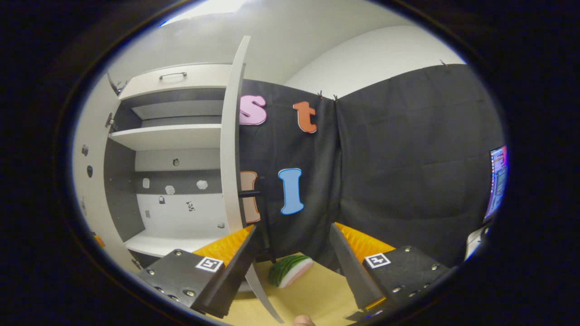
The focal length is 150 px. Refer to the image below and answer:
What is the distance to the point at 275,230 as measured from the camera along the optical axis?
2.757 ft

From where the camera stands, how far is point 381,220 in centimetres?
74.2

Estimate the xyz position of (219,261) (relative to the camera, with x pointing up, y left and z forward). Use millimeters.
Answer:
(-72, 47, 69)

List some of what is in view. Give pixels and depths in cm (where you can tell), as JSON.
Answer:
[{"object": "watermelon slice toy", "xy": [290, 270], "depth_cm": 55.3}, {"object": "table", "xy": [317, 294]}]

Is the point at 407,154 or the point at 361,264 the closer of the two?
the point at 361,264

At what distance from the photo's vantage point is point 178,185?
49.1 centimetres

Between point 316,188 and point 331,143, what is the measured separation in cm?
39.9

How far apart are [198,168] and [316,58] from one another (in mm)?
2223

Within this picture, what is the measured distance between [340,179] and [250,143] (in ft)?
2.328

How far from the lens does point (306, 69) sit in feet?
5.789

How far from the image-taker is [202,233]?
506mm

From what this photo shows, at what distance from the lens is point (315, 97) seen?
44.68 inches

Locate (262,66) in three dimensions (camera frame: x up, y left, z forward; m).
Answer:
(1.804, 0.457, 1.766)

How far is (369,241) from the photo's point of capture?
95mm

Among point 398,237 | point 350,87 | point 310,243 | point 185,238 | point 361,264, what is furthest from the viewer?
point 350,87

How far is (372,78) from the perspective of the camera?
0.924 meters

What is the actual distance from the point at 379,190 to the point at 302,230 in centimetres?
59.7

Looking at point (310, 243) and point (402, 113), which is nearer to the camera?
point (402, 113)
